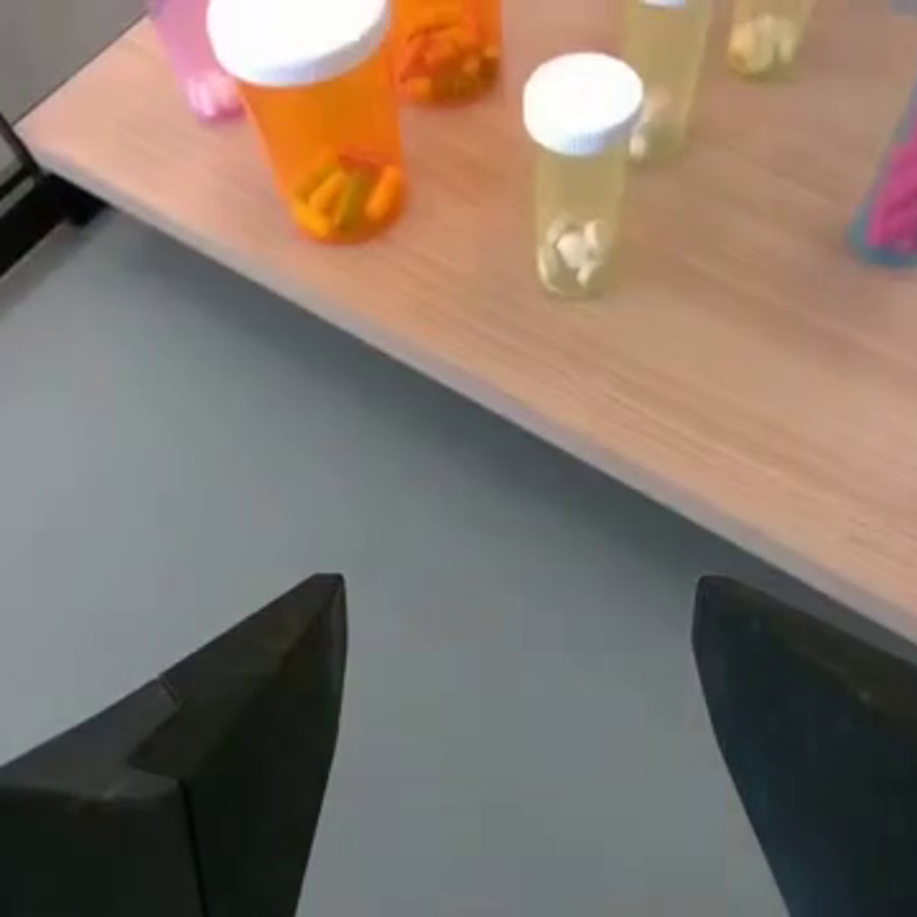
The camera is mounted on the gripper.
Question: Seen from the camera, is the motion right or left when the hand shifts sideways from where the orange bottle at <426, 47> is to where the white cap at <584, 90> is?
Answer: right

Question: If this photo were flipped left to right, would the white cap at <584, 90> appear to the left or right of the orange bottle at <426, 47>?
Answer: left

